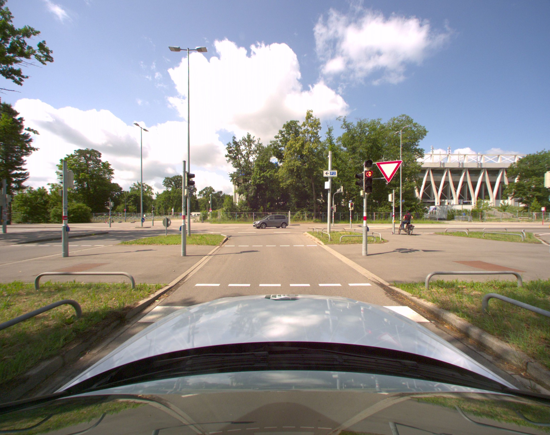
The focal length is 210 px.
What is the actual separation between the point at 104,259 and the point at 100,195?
74843 mm

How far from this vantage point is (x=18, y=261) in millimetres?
6945

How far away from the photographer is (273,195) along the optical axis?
42550 mm

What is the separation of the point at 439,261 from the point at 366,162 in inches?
155

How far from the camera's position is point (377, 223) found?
37.3 meters

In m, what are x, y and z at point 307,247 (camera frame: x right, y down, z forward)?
(1.33, 1.45, 9.64)

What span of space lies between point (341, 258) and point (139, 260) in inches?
270

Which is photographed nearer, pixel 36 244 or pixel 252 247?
pixel 252 247

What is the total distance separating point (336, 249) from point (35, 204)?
187ft

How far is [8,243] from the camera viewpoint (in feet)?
35.6

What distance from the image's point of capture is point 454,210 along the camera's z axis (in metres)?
49.8

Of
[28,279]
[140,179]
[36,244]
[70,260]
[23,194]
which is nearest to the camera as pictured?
[28,279]

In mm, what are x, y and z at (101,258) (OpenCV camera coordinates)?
(-6169, 1446, 7149)

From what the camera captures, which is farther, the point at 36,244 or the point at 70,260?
the point at 36,244

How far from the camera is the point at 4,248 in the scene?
956cm

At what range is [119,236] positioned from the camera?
1442 cm

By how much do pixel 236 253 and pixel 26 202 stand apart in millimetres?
54304

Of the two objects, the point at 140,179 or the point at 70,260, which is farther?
the point at 140,179

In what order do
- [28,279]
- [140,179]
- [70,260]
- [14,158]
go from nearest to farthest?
1. [28,279]
2. [70,260]
3. [140,179]
4. [14,158]

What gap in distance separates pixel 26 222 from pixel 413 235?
62.4m

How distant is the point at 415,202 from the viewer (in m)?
42.3

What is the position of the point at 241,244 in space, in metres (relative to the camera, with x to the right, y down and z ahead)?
(-1.99, 1.46, 10.85)

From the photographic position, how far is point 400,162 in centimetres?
715
